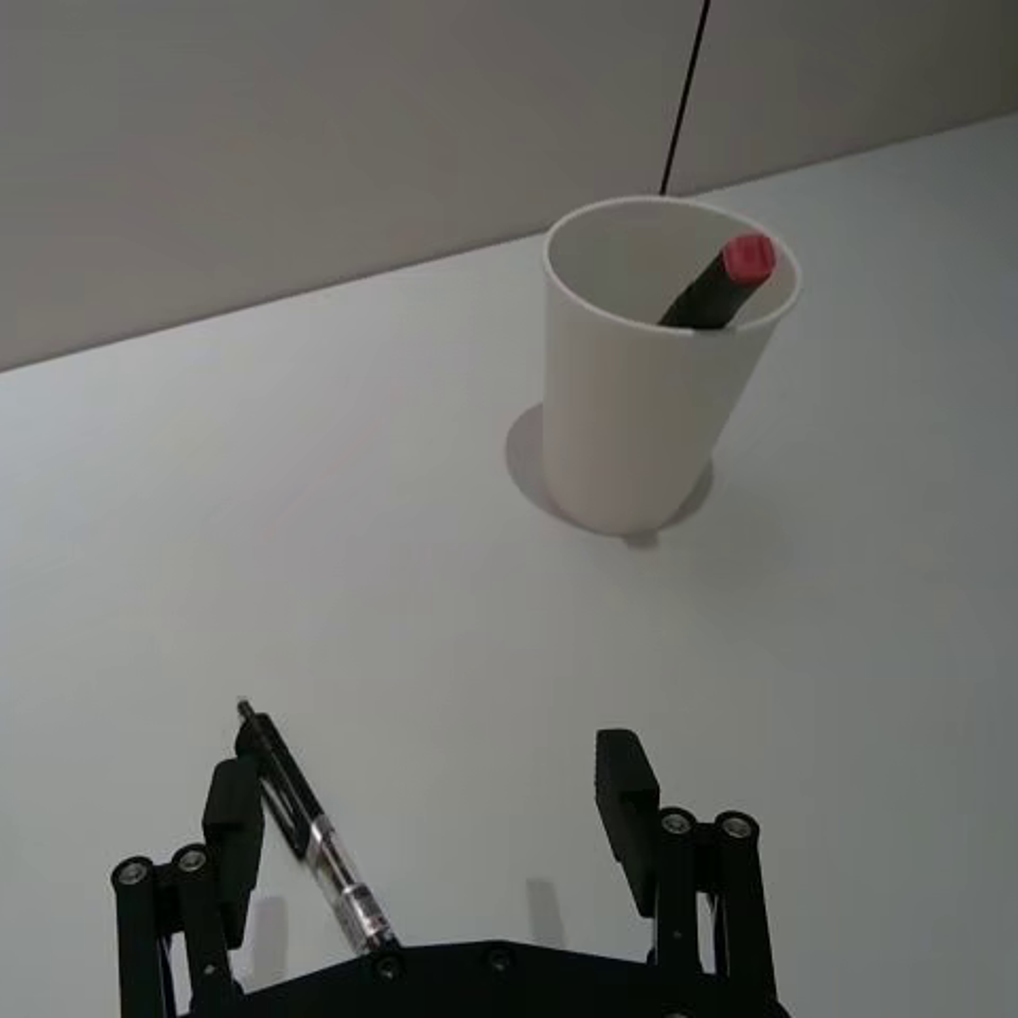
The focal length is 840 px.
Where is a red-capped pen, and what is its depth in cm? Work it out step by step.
Pixel: (724, 281)
Endpoints: (686, 327), (769, 239)
Span in pixels = √((769 − 686)² + (327 − 239)²) = 121 px
Physical span ≈ 3.7 cm
Depth = focal length × physical span ÷ span in pixels = 840 × 3.7 ÷ 121 = 25.7 cm
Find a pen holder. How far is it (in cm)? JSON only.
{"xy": [656, 361], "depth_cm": 26.6}
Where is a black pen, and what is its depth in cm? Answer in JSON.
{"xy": [317, 862], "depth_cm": 25.5}
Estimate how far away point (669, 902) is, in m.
0.143
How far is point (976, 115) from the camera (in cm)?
61.4
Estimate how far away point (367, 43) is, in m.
0.394
